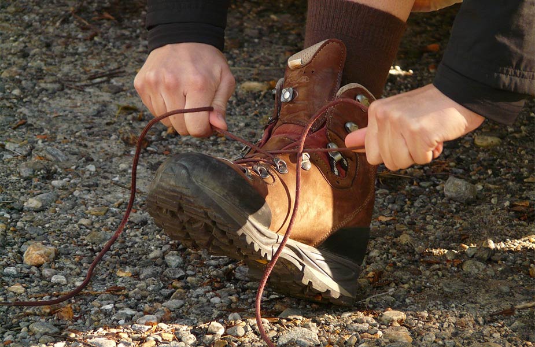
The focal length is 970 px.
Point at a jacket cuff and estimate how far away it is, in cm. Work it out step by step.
Pixel: (479, 95)
Endpoints: (435, 77), (518, 113)
Span in pixels = sqrt((518 - 435)^2 + (113 - 77)^2) = 90 px
True span ≈ 8.2 cm
Distance from the camera = focal length * true span / span in pixels = 970 * 8.2 / 90 = 88.4 cm
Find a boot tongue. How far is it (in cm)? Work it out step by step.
Pixel: (306, 89)
Endpoints: (272, 148), (335, 40)
Span in pixels = sqrt((335 - 272)^2 + (148 - 40)^2) = 125 px
True span ≈ 14.2 cm
Distance from the camera = focal length * true span / span in pixels = 970 * 14.2 / 125 = 110.2 cm
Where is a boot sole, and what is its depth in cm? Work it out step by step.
Pixel: (246, 239)
Endpoints: (150, 188), (355, 298)
Span in pixels = sqrt((355 - 150)^2 + (298 - 188)^2) = 233 px
True span ≈ 23.5 cm
Distance from the camera = focal length * true span / span in pixels = 970 * 23.5 / 233 = 97.8 cm
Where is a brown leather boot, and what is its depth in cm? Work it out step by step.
Pixel: (269, 187)
Endpoints: (235, 257), (355, 83)
Span in pixels = sqrt((355 - 235)^2 + (257 - 83)^2) = 211 px
True span ≈ 22.7 cm
Distance from the camera = focal length * true span / span in pixels = 970 * 22.7 / 211 = 104.4 cm
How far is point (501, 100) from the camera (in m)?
0.879
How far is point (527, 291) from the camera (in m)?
1.089
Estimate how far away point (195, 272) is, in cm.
111.0
